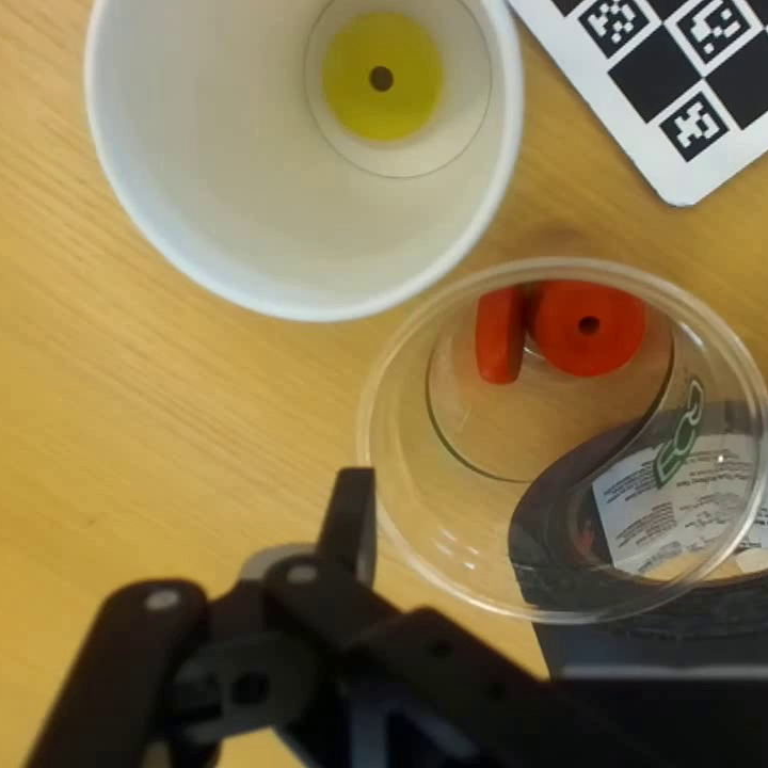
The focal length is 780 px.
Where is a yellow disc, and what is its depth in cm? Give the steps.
Position in the image: (382, 60)
Edges: (322, 77), (442, 77)
Apparent span = 442 - 322 = 120 px
Physical span ≈ 3.8 cm
Distance = focal length · physical span / apparent span = 780 · 3.8 / 120 = 24.7 cm
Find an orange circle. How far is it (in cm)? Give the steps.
Position in the image: (587, 323)
Edges: (531, 317), (642, 343)
Apparent span = √((642 - 531)² + (343 - 317)²) = 114 px
Physical span ≈ 3.8 cm
Distance = focal length · physical span / apparent span = 780 · 3.8 / 114 = 26.0 cm
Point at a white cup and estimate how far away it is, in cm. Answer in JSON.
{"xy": [316, 220], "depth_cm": 22.1}
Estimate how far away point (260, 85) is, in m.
0.22
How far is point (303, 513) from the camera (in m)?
0.34
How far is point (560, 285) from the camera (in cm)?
25.4
